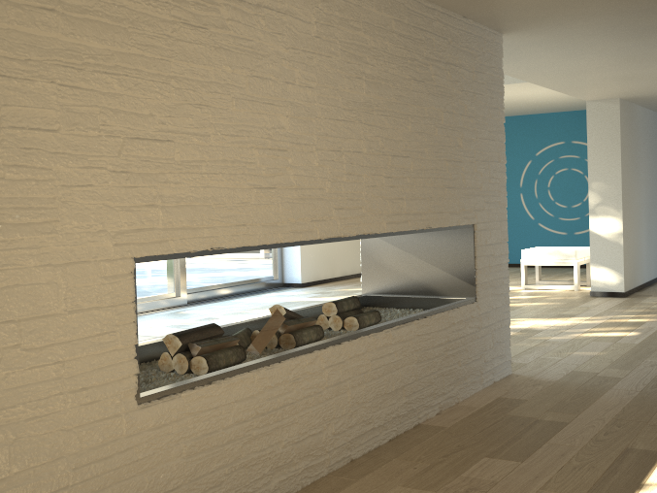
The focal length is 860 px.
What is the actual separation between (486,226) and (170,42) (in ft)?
8.64

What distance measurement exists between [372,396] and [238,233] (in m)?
1.13

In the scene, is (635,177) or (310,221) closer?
(310,221)

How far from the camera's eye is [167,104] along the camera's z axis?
8.13 feet

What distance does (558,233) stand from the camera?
12.3m

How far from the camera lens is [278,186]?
2.96m

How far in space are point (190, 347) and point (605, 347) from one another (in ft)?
11.8

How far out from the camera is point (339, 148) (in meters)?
3.32

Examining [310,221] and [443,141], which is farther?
[443,141]

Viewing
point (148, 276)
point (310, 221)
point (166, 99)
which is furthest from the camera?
point (148, 276)

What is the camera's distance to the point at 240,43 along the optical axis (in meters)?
2.78

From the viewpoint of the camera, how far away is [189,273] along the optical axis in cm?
914

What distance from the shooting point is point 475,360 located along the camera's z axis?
15.0 ft

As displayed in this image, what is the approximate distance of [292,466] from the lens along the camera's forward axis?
10.0 ft

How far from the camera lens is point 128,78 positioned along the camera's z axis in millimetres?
2328

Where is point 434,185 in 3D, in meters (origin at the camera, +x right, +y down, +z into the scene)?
(0.50, -0.29, 4.11)

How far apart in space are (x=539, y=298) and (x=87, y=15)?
716 centimetres

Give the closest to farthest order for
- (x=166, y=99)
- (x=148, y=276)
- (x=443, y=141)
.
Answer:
(x=166, y=99) → (x=443, y=141) → (x=148, y=276)

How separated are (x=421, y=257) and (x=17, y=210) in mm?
2995

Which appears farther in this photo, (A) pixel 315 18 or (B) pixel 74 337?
(A) pixel 315 18

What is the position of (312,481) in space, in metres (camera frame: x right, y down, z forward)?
(-0.06, 0.86, 3.16)

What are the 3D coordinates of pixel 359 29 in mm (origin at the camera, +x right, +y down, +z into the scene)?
(125, -877, 3463)

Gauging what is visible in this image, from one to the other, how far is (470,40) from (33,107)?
2.95 meters
